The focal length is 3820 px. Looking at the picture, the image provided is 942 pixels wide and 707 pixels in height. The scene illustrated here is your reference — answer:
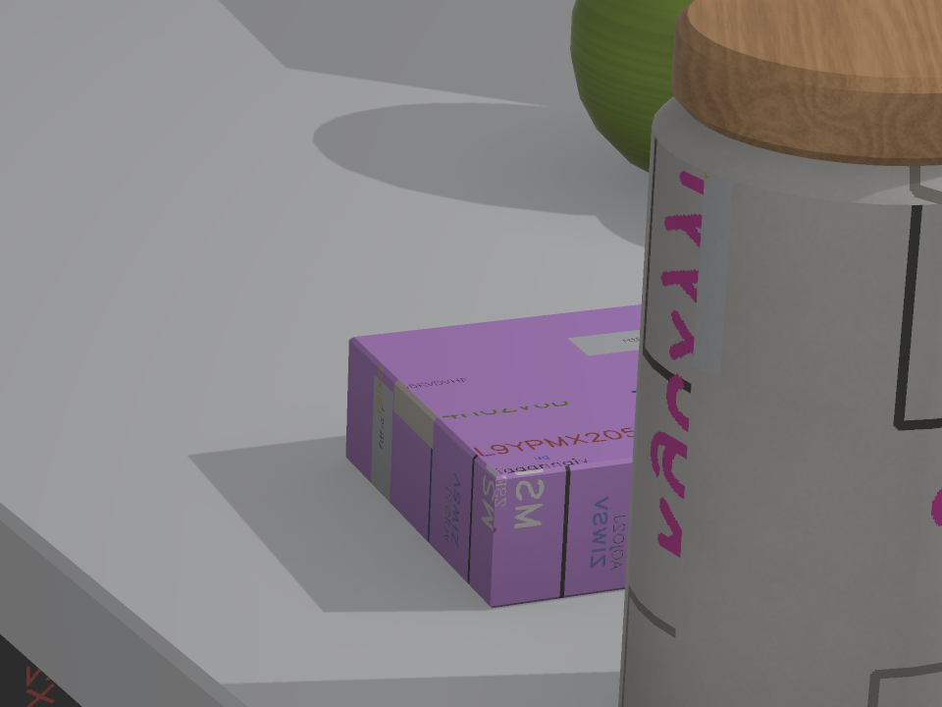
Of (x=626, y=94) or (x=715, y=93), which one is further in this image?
(x=626, y=94)

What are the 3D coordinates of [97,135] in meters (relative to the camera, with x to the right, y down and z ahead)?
(-0.099, -0.058, 1.017)

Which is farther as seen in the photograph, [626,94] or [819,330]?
[626,94]

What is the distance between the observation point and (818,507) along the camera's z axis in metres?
0.640

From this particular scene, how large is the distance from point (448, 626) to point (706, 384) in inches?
4.62

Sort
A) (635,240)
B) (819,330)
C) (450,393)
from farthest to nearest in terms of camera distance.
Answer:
(635,240)
(450,393)
(819,330)

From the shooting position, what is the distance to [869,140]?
24.38 inches

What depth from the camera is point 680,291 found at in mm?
644

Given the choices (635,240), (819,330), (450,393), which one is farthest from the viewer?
(635,240)

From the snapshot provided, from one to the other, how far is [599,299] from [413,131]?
13.3 cm

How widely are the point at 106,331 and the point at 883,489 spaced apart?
0.949 feet

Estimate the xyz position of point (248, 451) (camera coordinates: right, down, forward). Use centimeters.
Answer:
(-4.8, 2.1, 81.9)

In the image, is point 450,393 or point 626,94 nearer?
point 450,393

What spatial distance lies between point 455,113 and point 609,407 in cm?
28.5

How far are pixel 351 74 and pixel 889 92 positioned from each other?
18.62 inches

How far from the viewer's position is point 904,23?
64.7 cm

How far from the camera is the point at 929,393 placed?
633mm

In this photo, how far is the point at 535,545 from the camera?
0.747m

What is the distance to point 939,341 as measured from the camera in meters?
0.630

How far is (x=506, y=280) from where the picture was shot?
0.924 meters

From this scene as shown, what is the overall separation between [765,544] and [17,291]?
0.307m

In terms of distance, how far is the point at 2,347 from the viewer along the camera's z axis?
2.855ft

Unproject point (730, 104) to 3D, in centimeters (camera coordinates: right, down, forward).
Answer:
(4.3, -4.1, 62.9)
